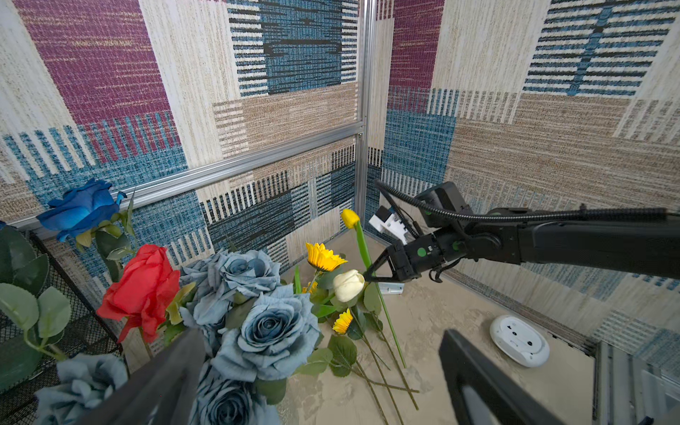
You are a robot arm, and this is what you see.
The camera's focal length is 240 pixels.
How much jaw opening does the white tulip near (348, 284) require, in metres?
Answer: Approximately 0.044 m.
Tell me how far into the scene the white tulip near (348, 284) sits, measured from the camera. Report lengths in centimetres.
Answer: 32.1 cm, roughly.
